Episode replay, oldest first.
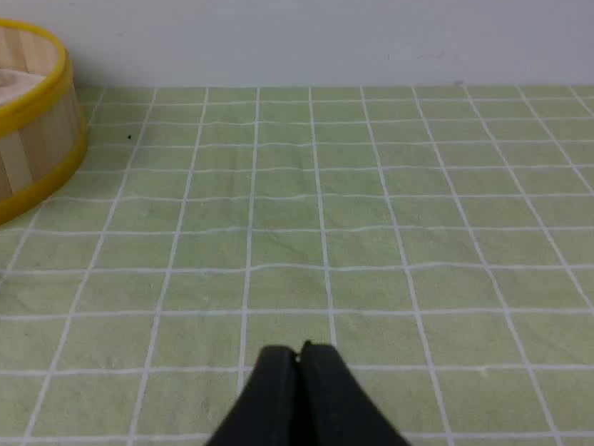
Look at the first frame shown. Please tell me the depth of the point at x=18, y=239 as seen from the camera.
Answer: 41.1cm.
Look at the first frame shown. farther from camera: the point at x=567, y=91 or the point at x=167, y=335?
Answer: The point at x=567, y=91.
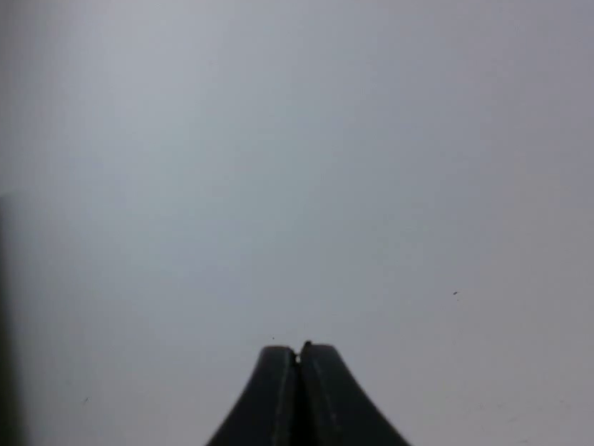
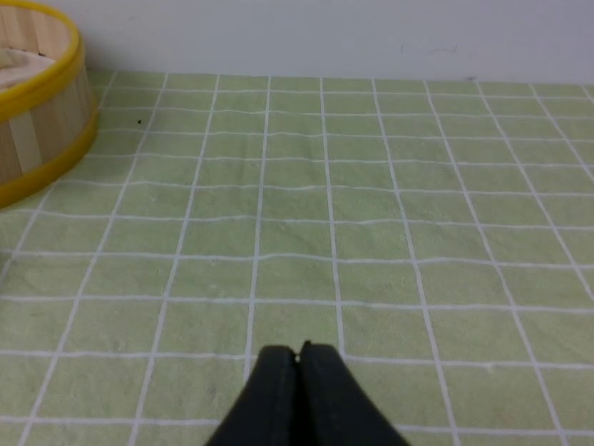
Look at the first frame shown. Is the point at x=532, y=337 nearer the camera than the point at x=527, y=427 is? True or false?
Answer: False.
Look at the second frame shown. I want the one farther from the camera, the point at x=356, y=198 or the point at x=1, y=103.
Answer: The point at x=1, y=103.
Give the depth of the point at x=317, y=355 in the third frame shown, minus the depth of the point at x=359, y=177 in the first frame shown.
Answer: -37.0cm.
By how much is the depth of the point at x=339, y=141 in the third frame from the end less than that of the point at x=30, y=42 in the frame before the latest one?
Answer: 64.0cm.
